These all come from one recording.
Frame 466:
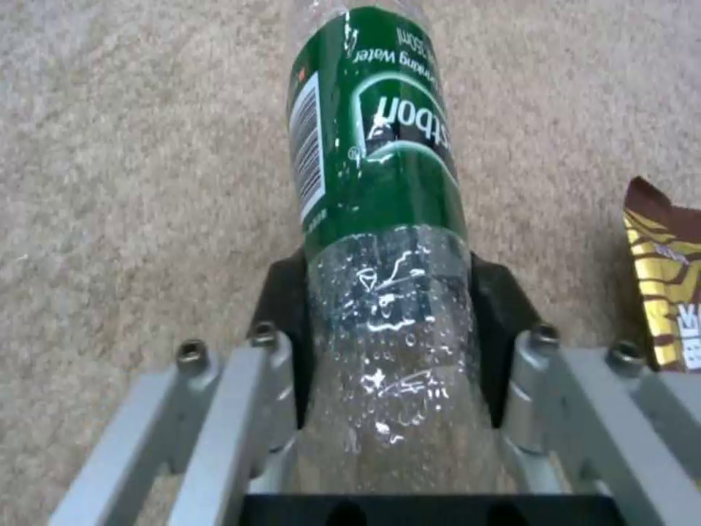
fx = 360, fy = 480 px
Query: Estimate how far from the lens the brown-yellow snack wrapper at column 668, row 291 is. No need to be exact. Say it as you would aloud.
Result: Twelve centimetres.
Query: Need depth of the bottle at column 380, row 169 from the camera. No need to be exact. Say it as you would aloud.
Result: Ten centimetres.
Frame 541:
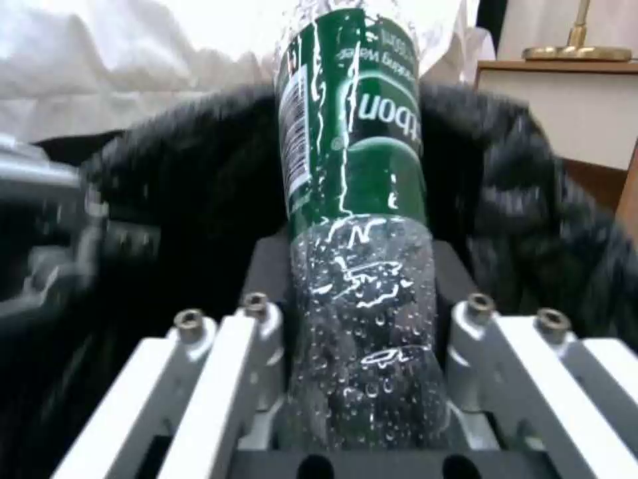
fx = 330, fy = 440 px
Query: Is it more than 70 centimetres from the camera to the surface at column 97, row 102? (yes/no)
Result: No.
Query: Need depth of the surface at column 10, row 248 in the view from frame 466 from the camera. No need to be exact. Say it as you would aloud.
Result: Fourteen centimetres.
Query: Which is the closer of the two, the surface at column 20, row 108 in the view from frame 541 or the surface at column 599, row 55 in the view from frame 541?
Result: The surface at column 20, row 108 in the view from frame 541.
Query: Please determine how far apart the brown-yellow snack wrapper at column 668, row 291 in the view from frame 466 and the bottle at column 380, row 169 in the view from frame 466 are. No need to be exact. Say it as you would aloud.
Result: Eleven centimetres.
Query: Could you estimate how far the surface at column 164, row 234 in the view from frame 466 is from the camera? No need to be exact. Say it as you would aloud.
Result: Fifteen centimetres.
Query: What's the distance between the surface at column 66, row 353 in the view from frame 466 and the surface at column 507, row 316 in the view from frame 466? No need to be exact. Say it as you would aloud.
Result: Fifteen centimetres.
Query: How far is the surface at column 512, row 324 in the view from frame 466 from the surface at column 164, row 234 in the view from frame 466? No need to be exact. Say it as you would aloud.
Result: Thirteen centimetres.
